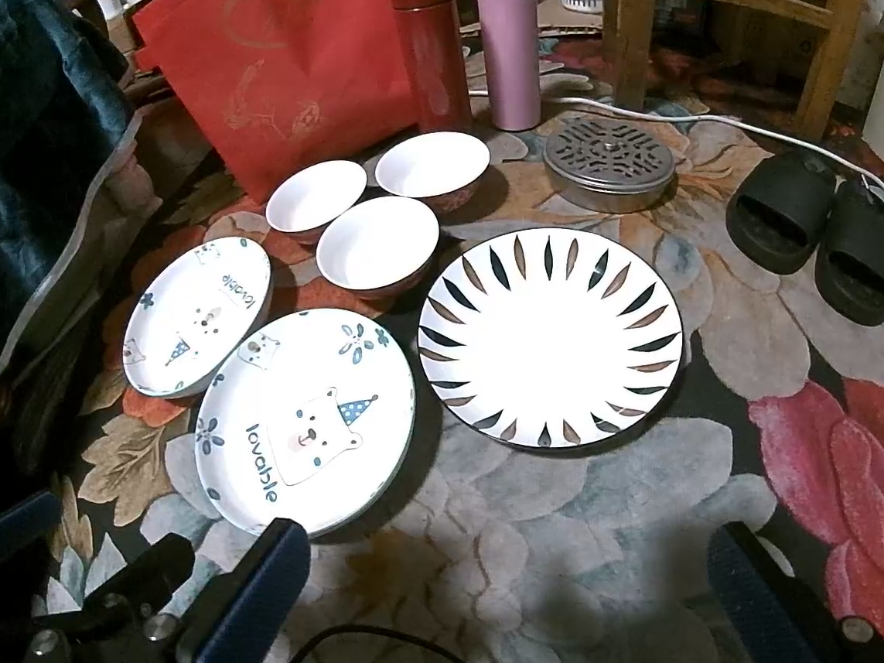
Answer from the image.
[request] Quick check: is the leaf-pattern plate at (549, 336) more than 30 cm wide? Write 1 for yes and 0 for no.
[reply] 0
[request] The smaller bear plate at (305, 423) stays where it is. Does the round metal lid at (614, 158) need to be moved left or right to reach it?
[reply] Left.
[request] As seen in the frame, should the round metal lid be carried up or down to reach the leaf-pattern plate at (549, 336)?
[reply] Down.
[request] In comparison with the smaller bear plate at (305, 423), is the leaf-pattern plate at (549, 336) positioned left or right in the photo?
[reply] Right.
[request] To put the smaller bear plate at (305, 423) at the round metal lid, which way in the frame must it move? Answer with up or down.
[reply] Up.
